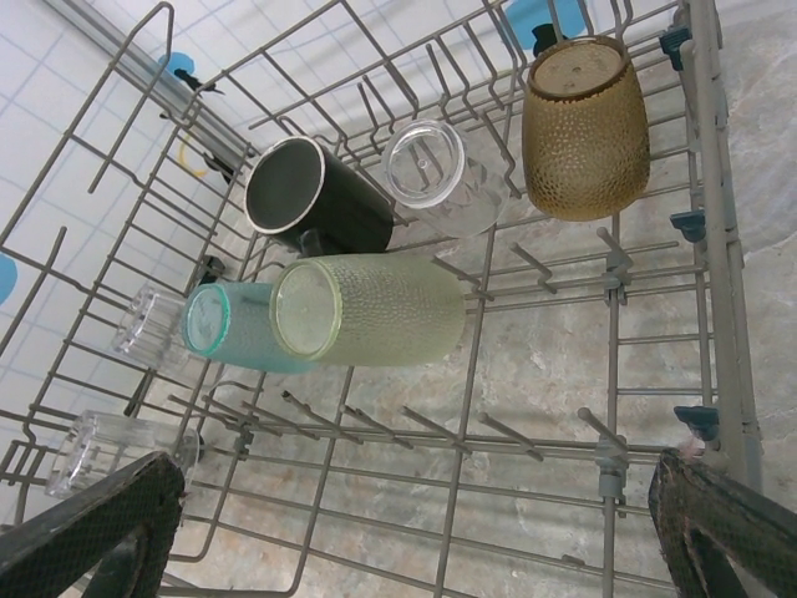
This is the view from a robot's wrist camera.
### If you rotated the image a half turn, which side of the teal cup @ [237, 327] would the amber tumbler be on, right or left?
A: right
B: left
B: left

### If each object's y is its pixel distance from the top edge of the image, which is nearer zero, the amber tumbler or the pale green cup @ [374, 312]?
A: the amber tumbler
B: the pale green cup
A: the amber tumbler

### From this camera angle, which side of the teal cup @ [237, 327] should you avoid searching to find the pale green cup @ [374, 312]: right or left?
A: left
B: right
A: left

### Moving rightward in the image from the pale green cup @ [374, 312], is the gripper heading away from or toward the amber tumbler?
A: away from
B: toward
B: toward

